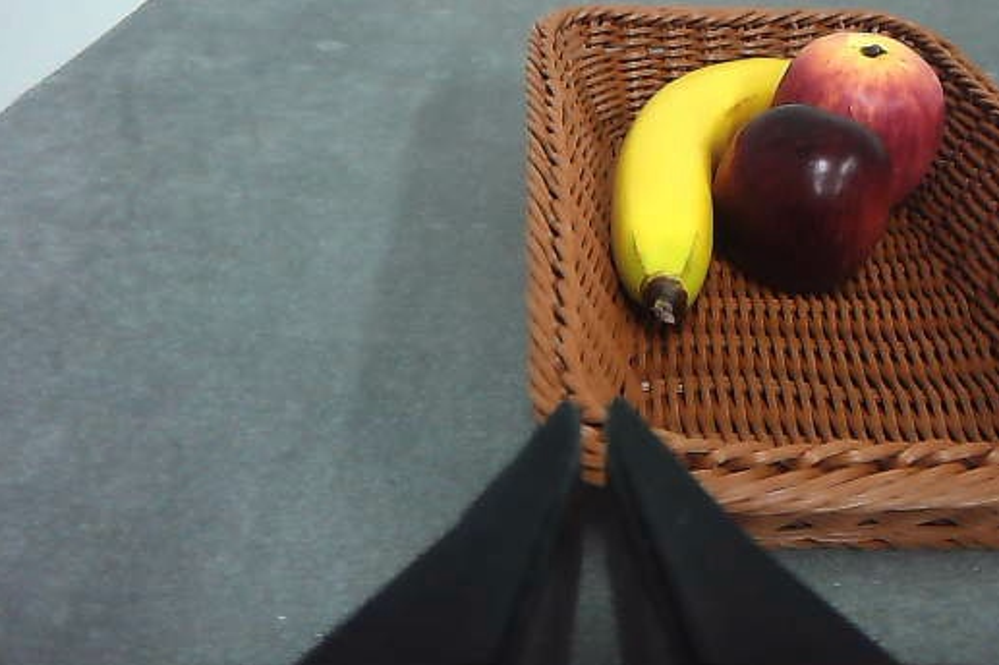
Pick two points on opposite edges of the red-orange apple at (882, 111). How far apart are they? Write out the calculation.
Physical span ≈ 6.7 cm
Opposite edges: (807, 45), (933, 156)
Span in pixels = √((933 − 807)² + (156 − 45)²) = 168 px
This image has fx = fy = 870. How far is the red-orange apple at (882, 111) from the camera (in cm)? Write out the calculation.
Depth = focal length × physical span ÷ span in pixels = 870 × 6.7 ÷ 168 = 34.7 cm
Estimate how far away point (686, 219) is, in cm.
29.9
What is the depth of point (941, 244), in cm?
35.0
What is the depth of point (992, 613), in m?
0.232
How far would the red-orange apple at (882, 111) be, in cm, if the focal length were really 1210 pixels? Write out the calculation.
Depth = focal length × physical span ÷ span in pixels = 1210 × 6.7 ÷ 168 = 48.3 cm
